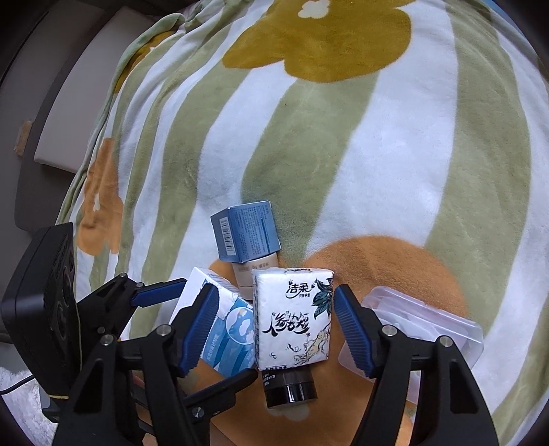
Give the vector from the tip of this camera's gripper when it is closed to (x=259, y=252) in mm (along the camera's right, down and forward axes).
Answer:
(-11, -24, 10)

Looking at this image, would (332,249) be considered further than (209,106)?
No

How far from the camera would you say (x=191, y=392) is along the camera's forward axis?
17.5 cm

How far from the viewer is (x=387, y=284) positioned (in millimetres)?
102

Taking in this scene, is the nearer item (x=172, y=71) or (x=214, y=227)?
(x=214, y=227)

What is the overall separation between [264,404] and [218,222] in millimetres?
156

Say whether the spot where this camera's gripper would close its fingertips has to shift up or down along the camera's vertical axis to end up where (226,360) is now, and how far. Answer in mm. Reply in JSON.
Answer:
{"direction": "down", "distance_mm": 58}

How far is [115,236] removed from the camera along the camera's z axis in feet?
1.156

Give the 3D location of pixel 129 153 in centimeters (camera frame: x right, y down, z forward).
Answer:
(-25.8, -14.3, 28.4)

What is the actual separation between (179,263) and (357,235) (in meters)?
0.188

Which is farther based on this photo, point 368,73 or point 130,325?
point 130,325

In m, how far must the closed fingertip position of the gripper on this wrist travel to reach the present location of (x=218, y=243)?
0.058

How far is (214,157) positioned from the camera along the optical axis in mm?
181

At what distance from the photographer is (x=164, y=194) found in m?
0.234

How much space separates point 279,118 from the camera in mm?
146

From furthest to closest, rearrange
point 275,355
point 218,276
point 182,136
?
point 182,136
point 218,276
point 275,355

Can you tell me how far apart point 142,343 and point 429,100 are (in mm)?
211

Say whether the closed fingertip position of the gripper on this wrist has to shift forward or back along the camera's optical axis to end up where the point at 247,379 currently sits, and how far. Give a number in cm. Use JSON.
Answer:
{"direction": "back", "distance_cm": 2.1}

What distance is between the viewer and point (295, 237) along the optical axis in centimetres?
13.8

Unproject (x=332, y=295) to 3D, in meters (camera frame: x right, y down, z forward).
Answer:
(0.035, 0.037, 0.121)

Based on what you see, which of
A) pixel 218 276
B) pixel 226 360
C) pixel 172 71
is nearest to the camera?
pixel 226 360

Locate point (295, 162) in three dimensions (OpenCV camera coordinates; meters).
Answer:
(0.014, -0.049, 0.136)

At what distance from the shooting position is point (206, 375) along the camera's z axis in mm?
170

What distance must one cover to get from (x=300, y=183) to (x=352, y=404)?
159 mm

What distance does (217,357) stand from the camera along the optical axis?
13.7 cm

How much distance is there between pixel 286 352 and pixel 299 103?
176 mm

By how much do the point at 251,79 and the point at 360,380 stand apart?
10.86 inches
